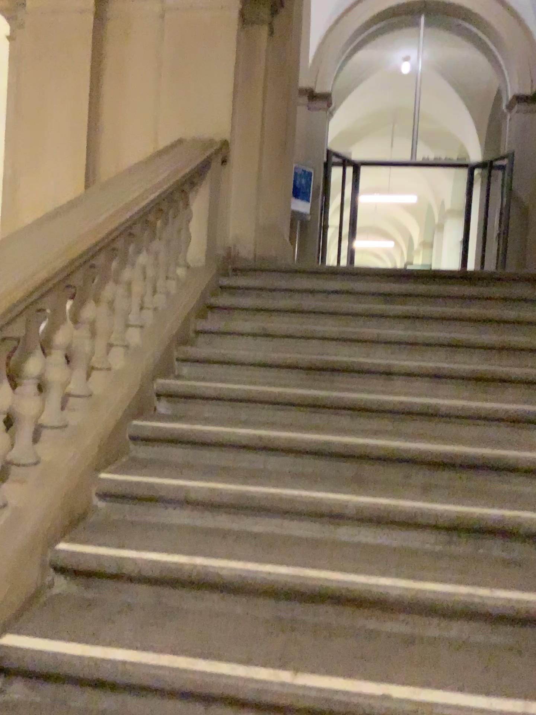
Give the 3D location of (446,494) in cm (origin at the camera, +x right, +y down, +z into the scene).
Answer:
(68, 53, 225)

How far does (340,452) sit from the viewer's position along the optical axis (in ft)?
8.28

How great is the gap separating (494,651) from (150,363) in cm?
190

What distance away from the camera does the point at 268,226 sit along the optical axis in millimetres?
4527

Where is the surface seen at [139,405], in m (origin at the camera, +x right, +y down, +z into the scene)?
(-0.60, 0.23, 2.76)

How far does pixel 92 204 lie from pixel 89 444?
109 cm

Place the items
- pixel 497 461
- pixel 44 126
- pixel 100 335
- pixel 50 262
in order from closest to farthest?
pixel 50 262
pixel 497 461
pixel 100 335
pixel 44 126

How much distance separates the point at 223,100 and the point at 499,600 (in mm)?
3720

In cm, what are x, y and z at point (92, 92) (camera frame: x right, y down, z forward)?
(-133, -198, 444)

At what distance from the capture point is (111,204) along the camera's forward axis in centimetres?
264

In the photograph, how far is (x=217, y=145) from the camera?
13.4 feet

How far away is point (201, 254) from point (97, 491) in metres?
2.05

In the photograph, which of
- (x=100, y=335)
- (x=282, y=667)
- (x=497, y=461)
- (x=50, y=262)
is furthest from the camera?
(x=100, y=335)

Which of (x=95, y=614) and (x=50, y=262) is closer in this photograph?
(x=95, y=614)

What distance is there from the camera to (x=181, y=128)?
4293 mm

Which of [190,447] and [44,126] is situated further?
[44,126]

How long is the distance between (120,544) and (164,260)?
177cm

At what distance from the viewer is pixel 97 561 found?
75.8 inches

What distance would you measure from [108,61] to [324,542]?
394 cm

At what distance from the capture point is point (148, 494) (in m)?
2.24

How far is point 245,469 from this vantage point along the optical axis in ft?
7.91

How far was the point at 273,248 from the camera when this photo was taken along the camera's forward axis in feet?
14.9

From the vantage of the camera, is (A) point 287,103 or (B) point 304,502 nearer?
(B) point 304,502
